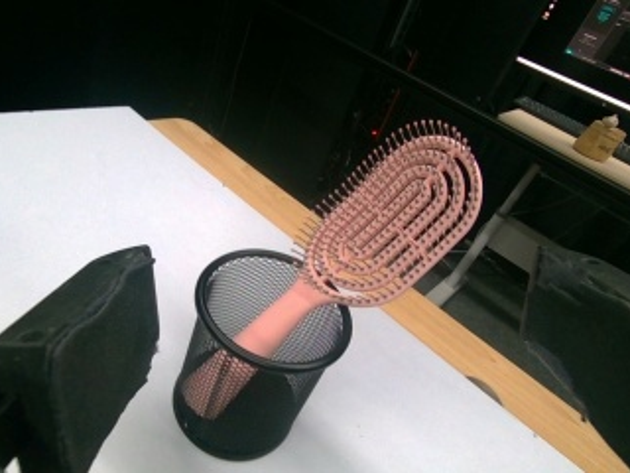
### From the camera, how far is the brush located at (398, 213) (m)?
0.265

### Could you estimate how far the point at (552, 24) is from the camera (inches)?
52.0

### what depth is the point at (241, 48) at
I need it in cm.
136.0

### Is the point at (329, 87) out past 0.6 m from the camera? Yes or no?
Yes.

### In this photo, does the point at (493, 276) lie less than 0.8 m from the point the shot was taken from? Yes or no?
No.

